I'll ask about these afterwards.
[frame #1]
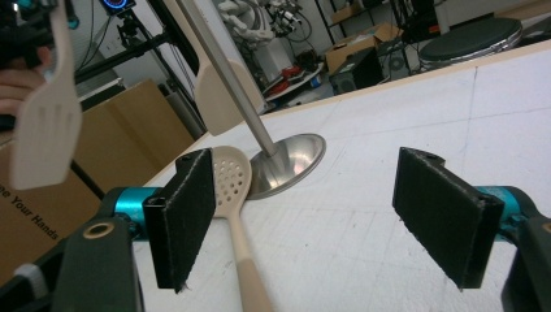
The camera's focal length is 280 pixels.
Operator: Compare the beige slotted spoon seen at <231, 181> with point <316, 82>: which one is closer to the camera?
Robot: The beige slotted spoon seen at <231, 181>
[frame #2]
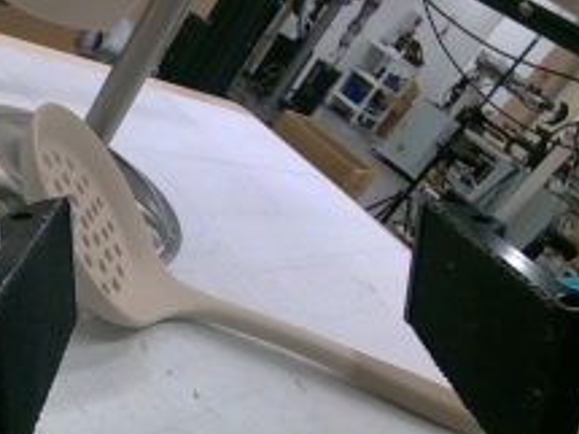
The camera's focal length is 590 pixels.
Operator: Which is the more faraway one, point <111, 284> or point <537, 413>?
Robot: Point <111, 284>
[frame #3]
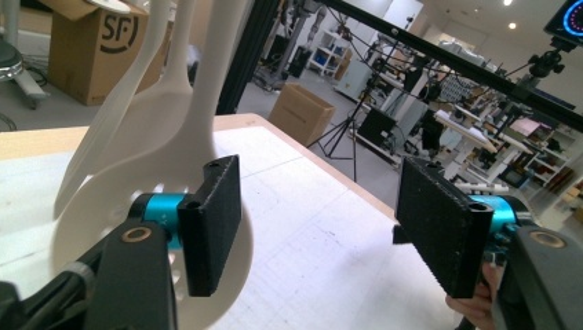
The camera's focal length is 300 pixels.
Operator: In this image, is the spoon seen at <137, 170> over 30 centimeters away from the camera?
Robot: No
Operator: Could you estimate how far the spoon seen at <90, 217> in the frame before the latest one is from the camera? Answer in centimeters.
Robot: 25.6 centimeters
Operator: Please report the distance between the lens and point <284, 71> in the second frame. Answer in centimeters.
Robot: 353.4 centimeters
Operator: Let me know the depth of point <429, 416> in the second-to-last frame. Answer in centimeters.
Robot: 35.3 centimeters
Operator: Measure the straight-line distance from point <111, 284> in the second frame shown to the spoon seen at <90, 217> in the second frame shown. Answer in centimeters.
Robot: 3.3 centimeters
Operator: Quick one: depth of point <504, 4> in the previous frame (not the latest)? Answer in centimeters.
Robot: 114.8 centimeters
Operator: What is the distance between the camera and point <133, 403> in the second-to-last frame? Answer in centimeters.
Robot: 21.5 centimeters
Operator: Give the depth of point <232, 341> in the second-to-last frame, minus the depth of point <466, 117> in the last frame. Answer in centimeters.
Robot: -232.1 centimeters
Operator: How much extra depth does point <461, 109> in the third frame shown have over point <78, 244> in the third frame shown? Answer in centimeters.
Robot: 245.4 centimeters
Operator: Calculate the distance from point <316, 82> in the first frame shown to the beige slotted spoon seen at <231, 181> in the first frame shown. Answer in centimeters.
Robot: 291.0 centimeters
